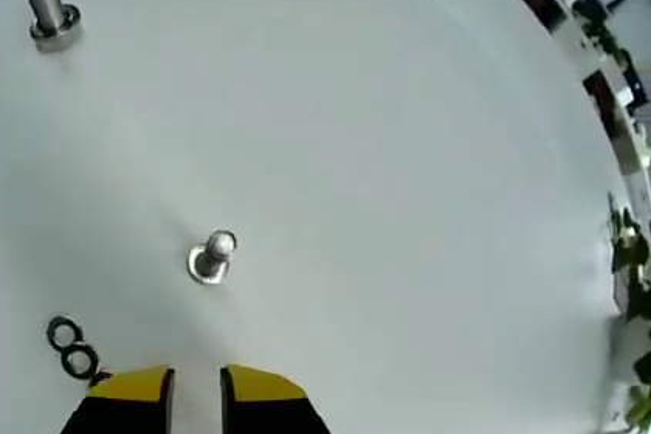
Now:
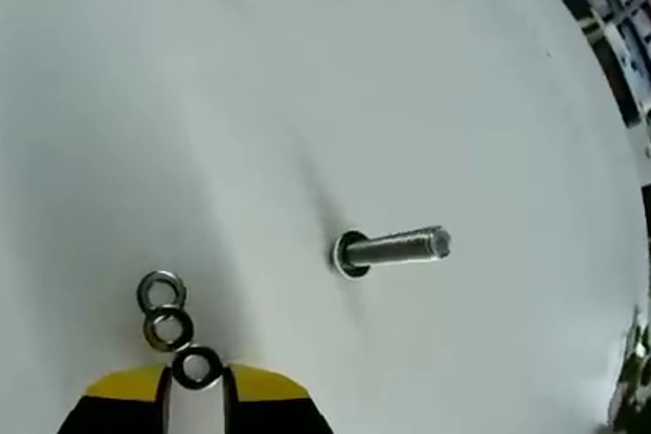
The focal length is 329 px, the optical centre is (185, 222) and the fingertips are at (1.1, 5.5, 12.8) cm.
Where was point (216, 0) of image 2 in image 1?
[63, 74]
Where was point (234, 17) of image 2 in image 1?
[77, 88]
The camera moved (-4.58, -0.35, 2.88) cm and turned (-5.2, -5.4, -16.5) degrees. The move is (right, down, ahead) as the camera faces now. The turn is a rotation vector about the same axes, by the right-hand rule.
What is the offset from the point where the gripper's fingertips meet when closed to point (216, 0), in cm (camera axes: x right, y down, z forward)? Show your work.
In image 1: (63, 74)
Lens distortion: too large to triangulate
Depth ≈ 14.7 cm
Right of the camera ≈ 1.7 cm
Down from the camera ≈ -11.9 cm
From the fingertips = (right, down, depth) - fingertips = (1.7, -11.9, 14.7) - (1.1, 5.5, 12.8) = (0.6, -17.4, 1.9) cm
If I closed now, would that point be between the fingertips? no
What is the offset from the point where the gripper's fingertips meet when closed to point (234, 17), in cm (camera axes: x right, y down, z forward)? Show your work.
In image 1: (77, 88)
Lens distortion: too large to triangulate
Depth ≈ 14.5 cm
Right of the camera ≈ 2.6 cm
Down from the camera ≈ -10.6 cm
From the fingertips = (right, down, depth) - fingertips = (2.6, -10.6, 14.5) - (1.1, 5.5, 12.8) = (1.5, -16.1, 1.7) cm
If I closed now, would that point be between the fingertips? no
